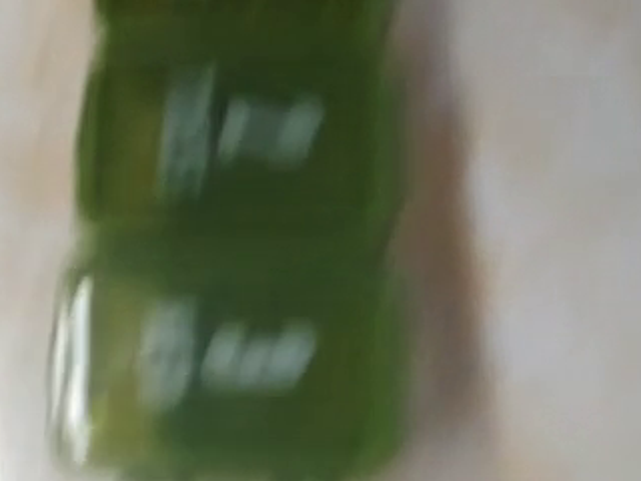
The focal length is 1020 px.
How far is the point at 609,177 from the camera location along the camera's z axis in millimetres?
149

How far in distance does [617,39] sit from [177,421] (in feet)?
0.302

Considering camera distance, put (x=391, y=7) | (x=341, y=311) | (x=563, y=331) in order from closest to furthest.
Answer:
(x=341, y=311) → (x=563, y=331) → (x=391, y=7)

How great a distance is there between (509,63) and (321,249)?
0.054m

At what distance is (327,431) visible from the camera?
0.114 metres

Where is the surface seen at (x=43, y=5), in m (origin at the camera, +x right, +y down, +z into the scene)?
(-0.047, -0.041, 0.169)

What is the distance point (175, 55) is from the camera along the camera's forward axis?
133 millimetres

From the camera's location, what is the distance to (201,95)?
0.426 ft

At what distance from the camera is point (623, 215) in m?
0.147

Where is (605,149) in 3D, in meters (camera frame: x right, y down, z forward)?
(0.042, -0.014, 0.151)

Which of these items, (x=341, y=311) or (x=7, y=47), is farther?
(x=7, y=47)

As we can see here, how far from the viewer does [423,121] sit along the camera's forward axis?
0.155 meters

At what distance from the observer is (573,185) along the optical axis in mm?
149

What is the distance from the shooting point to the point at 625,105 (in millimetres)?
153

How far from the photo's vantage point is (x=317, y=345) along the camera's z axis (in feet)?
0.383

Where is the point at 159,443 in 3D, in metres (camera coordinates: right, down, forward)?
(-0.018, 0.023, 0.115)

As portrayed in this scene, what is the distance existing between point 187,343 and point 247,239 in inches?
0.57

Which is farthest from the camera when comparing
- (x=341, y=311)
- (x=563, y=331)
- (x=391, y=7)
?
(x=391, y=7)

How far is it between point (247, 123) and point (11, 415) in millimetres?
56

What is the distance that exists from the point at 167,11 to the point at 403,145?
0.041 m

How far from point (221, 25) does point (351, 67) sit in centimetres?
1.9

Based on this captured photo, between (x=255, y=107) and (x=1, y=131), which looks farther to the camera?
(x=1, y=131)

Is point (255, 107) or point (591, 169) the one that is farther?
point (591, 169)
